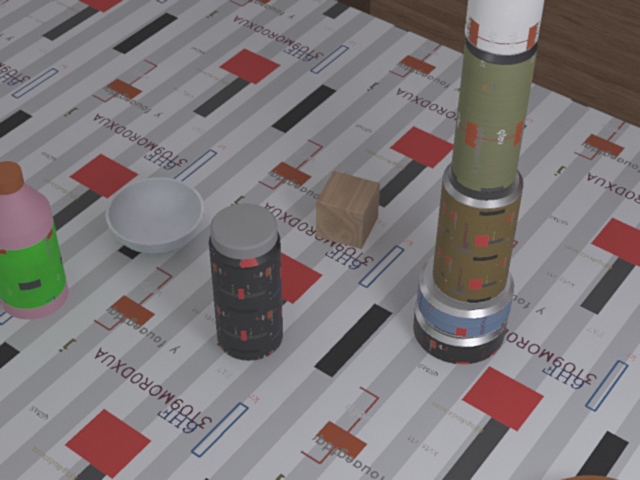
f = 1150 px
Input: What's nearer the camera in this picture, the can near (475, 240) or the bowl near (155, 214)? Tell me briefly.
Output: The can is the nearer one.
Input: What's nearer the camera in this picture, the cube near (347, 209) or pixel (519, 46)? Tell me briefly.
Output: Pixel (519, 46) is the nearer one.
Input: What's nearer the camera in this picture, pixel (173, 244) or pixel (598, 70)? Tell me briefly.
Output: Pixel (173, 244) is the nearer one.
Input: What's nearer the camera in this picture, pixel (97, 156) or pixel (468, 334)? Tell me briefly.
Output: Pixel (468, 334) is the nearer one.
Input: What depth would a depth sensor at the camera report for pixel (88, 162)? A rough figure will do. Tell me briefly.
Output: Close to 124 cm.
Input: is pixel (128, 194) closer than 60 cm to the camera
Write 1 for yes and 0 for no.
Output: 0
